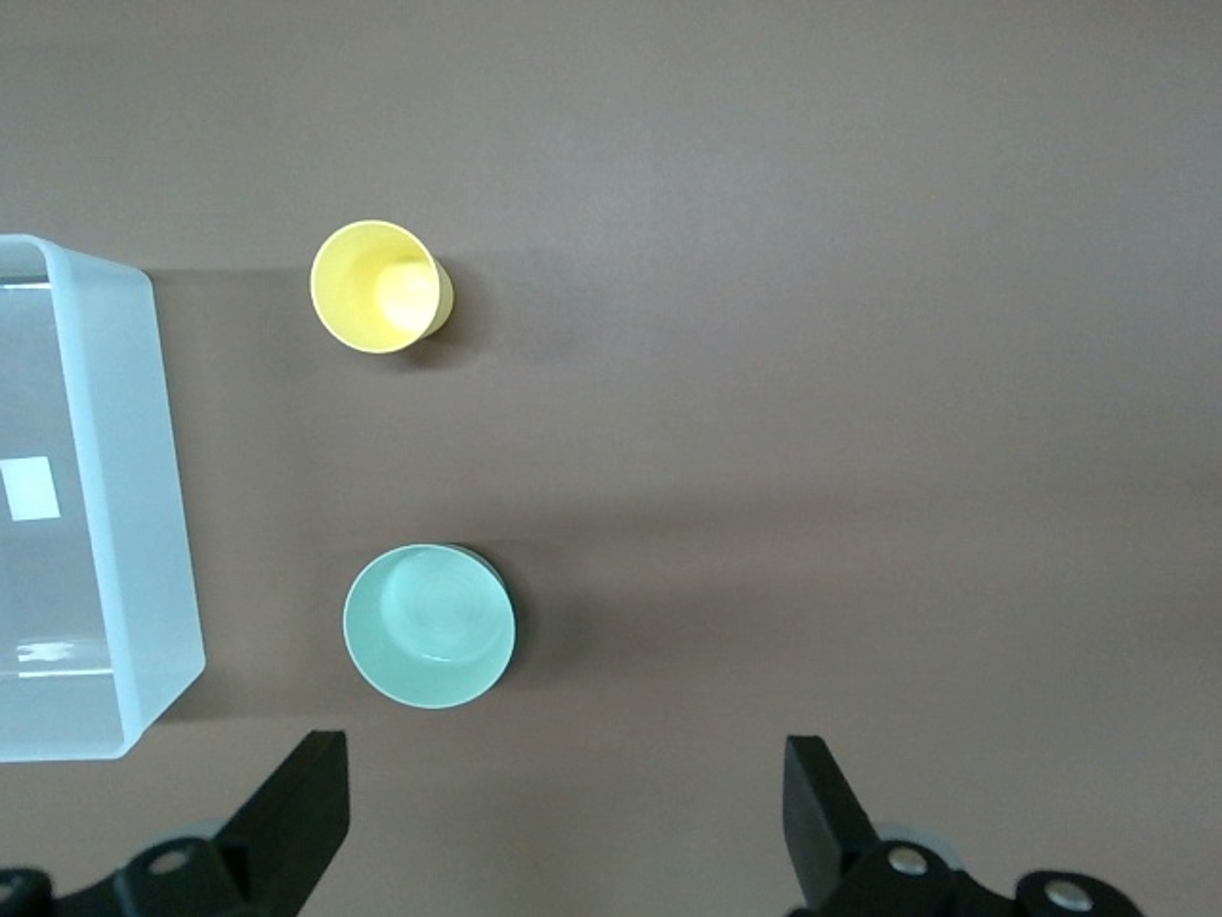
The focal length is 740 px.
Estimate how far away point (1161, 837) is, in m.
0.597
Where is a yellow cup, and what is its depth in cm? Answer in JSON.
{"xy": [379, 291], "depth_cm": 51.6}
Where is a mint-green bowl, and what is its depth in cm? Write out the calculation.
Pixel: (430, 631)
Opposite edges: (344, 626), (514, 626)
Apparent span = 514 - 344 = 170 px
Actual span ~ 12.3 cm
Depth = focal length * actual span / apparent span = 740 * 12.3 / 170 = 53.5 cm
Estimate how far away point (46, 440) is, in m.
0.537
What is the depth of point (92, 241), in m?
0.516
